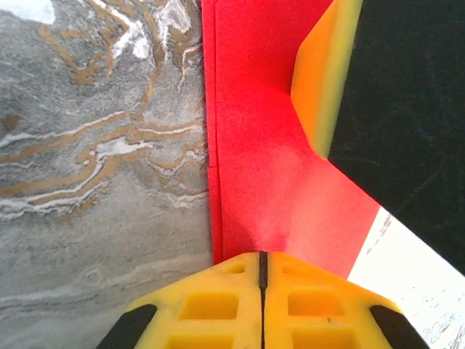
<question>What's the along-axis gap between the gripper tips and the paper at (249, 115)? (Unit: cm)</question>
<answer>1.5</answer>
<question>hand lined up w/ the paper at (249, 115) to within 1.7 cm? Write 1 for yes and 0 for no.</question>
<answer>0</answer>
